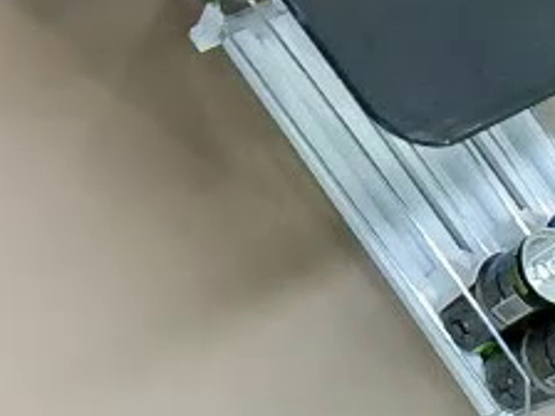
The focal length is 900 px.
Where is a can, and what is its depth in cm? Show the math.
Pixel: (533, 278)
Opposite edges: (496, 255), (526, 315)
Apparent size = sqrt((526 - 496)**2 + (315 - 255)**2) = 67 px
Real size ~ 4.4 cm
Distance from the camera = focal length * real size / apparent size = 900 * 4.4 / 67 = 59.1 cm
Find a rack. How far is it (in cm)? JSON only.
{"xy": [429, 211], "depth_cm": 67.6}
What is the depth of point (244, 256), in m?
0.613
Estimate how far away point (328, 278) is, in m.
0.634
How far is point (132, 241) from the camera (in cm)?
58.6
